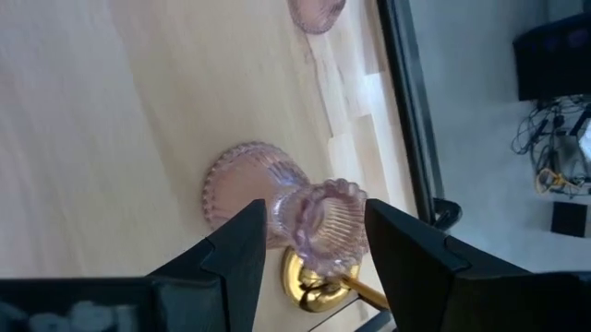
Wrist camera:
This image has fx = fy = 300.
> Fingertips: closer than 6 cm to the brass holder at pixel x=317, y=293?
no
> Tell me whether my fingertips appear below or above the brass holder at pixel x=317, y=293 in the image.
above
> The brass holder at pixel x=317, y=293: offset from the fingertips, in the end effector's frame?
right 0.6 cm, down 10.3 cm and forward 6.9 cm
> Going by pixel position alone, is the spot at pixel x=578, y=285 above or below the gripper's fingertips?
below
